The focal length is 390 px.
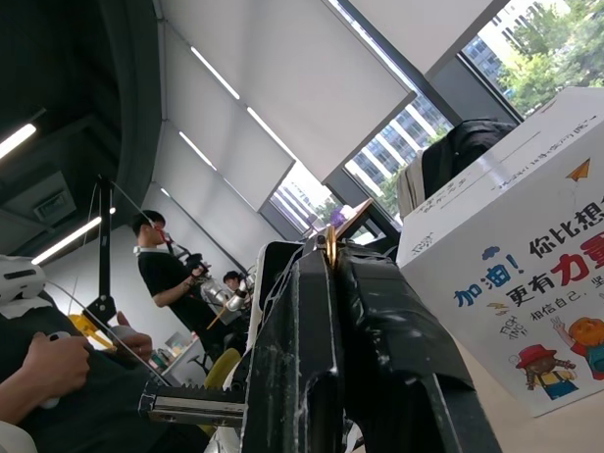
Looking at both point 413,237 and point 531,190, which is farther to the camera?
point 413,237

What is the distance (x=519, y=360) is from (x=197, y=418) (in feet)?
0.697

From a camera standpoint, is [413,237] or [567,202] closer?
[567,202]

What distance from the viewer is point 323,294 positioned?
0.067m

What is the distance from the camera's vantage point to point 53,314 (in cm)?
86.5

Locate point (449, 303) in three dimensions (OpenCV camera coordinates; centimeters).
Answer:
(10.0, 5.2, 26.5)

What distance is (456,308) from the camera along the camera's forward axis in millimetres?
264

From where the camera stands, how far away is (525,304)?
24.5 centimetres

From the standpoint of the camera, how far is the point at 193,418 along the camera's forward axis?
15.4 centimetres

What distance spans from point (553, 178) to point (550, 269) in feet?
0.179

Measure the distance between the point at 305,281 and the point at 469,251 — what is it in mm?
209

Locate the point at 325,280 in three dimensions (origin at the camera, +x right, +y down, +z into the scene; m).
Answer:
(0.004, 0.010, 0.070)

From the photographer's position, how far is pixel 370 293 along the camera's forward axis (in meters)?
0.066

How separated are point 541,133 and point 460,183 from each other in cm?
7.3

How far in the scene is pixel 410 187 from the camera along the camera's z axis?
44.83 inches

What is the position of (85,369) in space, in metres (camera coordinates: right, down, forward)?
(-0.420, 0.277, 0.731)

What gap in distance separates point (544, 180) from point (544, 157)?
1.4cm

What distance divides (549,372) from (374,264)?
0.802ft

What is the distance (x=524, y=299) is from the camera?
24.5cm

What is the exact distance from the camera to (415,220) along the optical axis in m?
0.341
